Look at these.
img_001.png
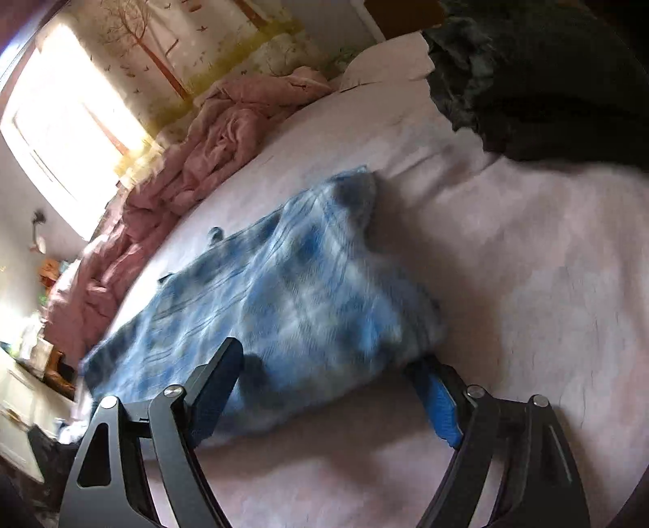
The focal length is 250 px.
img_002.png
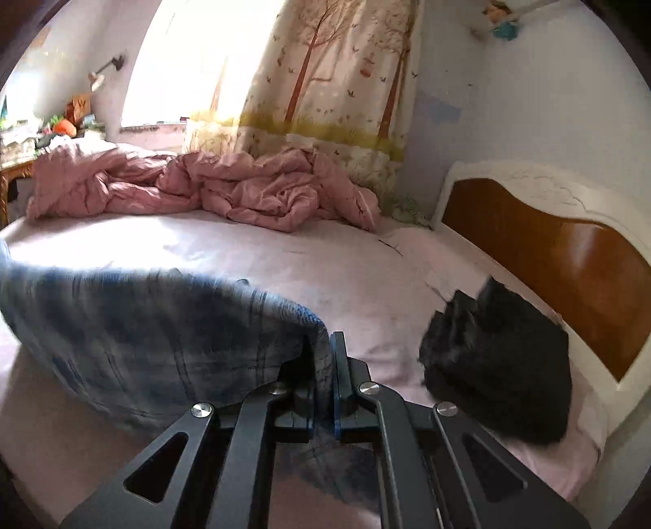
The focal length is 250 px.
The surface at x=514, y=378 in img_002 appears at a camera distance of 23.4 centimetres.
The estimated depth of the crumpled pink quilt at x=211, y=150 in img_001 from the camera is 63.5 centimetres.
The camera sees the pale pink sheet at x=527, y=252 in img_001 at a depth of 10.2 centimetres.
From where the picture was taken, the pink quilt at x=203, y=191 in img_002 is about 81.1 centimetres away.
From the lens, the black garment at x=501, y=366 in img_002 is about 24.8 centimetres away.
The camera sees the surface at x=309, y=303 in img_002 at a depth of 47.7 centimetres.
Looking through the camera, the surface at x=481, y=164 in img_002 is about 105.5 centimetres away.
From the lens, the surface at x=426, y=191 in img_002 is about 139.8 centimetres away.
